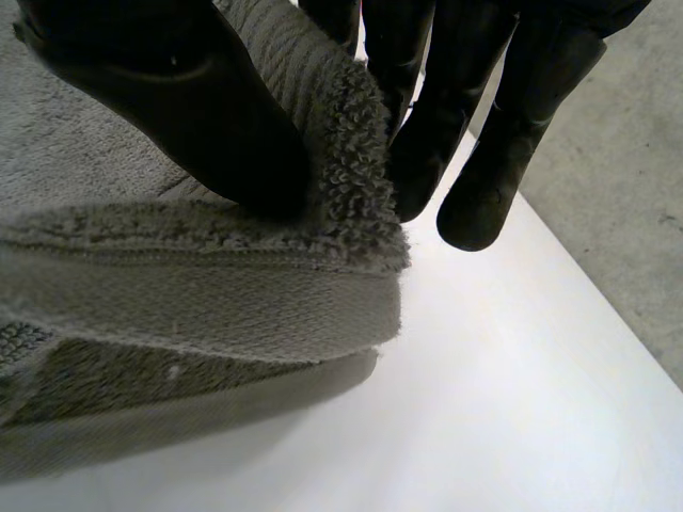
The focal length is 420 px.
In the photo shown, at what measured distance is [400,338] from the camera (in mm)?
270

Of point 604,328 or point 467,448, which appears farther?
point 604,328

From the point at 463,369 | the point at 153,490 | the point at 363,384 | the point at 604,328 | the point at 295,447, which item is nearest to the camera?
the point at 153,490

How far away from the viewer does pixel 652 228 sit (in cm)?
47.3

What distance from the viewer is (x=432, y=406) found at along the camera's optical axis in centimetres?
25.4

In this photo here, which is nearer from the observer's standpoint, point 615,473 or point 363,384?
point 363,384

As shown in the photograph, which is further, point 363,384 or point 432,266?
point 432,266

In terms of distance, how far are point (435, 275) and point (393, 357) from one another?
3.82 inches

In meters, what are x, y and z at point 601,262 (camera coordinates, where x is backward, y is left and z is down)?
(-0.516, -0.326, 0.013)

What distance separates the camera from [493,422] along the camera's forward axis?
276 millimetres

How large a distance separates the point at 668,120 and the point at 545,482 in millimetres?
396

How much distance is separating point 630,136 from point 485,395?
14.36 inches

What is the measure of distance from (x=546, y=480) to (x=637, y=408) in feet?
0.68

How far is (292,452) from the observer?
0.19 m

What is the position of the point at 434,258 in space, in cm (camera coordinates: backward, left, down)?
(-34.3, -7.9, 0.5)

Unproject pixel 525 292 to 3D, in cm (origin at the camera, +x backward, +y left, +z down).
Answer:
(-40.3, -18.1, 3.9)

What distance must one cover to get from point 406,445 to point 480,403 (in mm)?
77

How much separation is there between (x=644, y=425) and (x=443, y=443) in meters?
0.28

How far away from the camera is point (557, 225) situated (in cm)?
53.5

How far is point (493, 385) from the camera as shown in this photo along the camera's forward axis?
297 mm

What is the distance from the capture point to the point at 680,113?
432mm

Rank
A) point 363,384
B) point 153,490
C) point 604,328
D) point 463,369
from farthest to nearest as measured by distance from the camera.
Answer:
point 604,328 → point 463,369 → point 363,384 → point 153,490

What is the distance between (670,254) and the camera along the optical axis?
1.539ft
